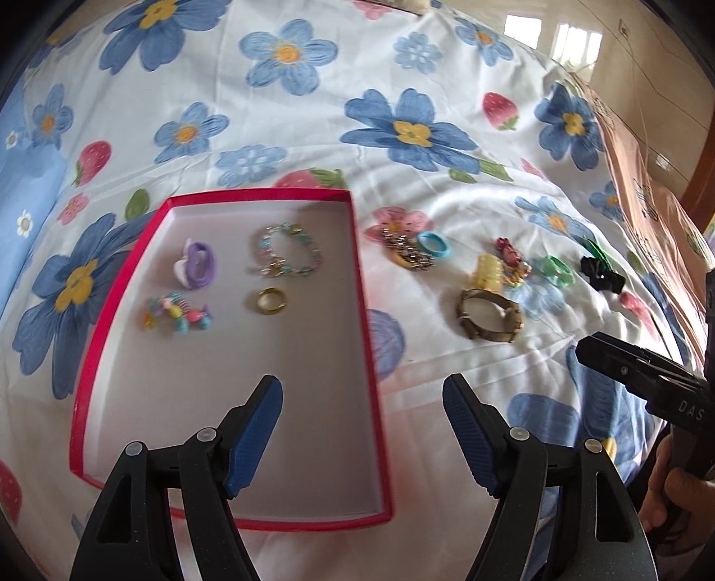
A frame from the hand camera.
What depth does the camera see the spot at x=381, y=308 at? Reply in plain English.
The spot at x=381, y=308 has a depth from the camera of 8.8 in.
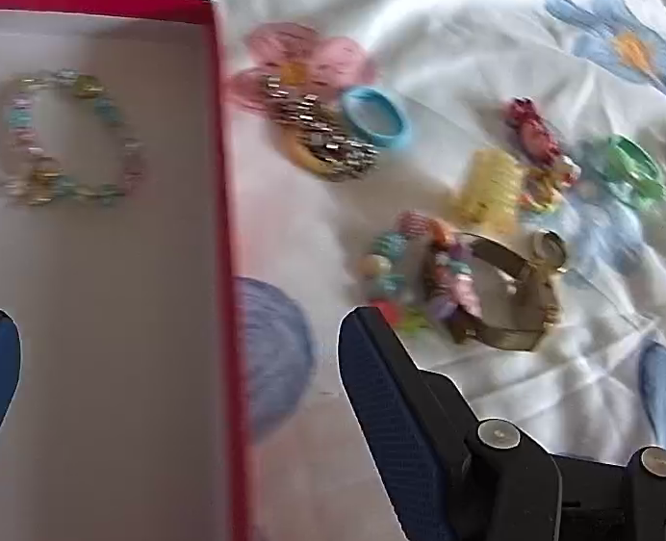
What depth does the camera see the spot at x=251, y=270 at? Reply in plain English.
The spot at x=251, y=270 has a depth from the camera of 8.8 in.
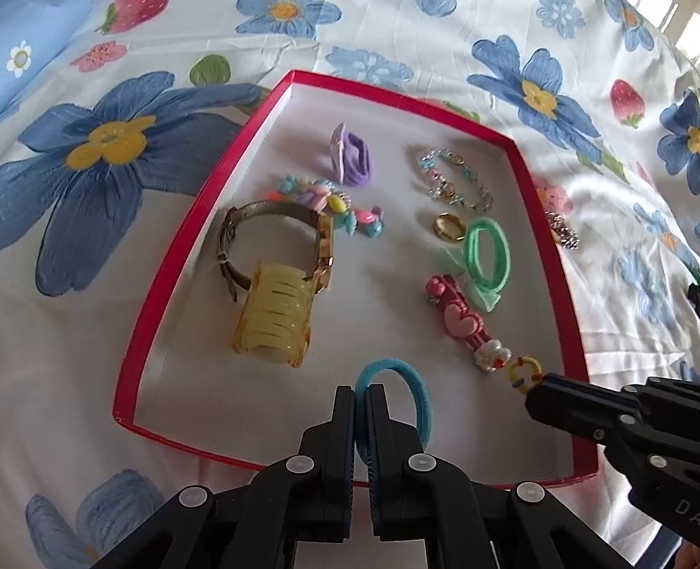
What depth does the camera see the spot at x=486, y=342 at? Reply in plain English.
The spot at x=486, y=342 has a depth from the camera of 6.3 in.
